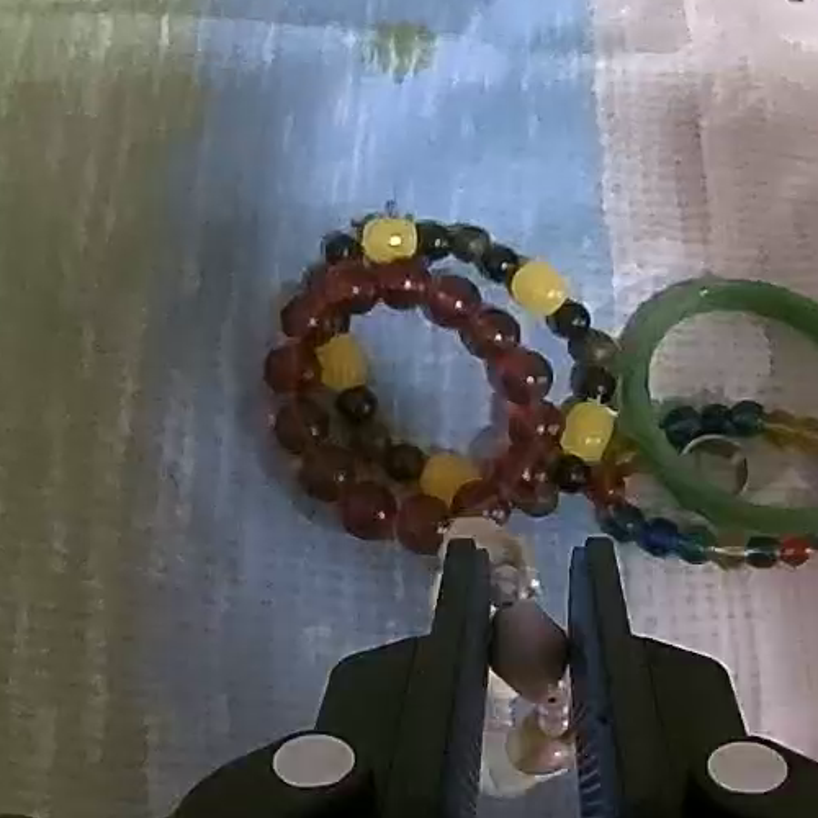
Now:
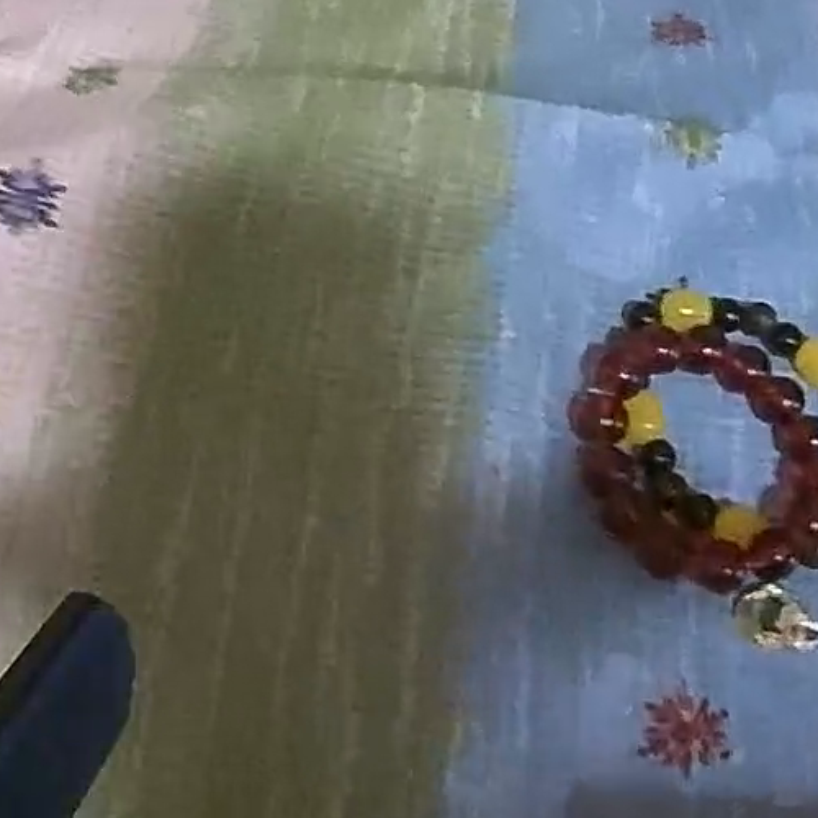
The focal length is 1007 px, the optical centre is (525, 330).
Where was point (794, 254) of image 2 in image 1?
[517, 166]
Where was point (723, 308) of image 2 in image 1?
[430, 234]
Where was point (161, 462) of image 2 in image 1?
out of view
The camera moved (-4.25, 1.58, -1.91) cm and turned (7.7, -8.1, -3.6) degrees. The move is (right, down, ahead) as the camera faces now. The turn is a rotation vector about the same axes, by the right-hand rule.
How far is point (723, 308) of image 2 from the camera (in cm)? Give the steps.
Match in image 1: (430, 234)
Lens distortion: small
Corrected for the turn = (430, 234) rotated by (-7.7, 8.1, 3.6) degrees = (575, 369)
Disparity in x = 575 - 723 = -148 px
Pixels from centre = 575 - 525 = 50 px
Depth = (focal length * move right - pixels from centre * move ahead) / disparity = (1007 * (-4.25) - 50 * (-1.91)) / (-148) = (-4279.75 - (-95.5)) / (-148) = -4184.25 / (-148) = 28.3 cm
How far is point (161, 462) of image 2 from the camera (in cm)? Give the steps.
Match in image 1: out of view, so can't triangulate
Estimated depth: about 22.9 cm
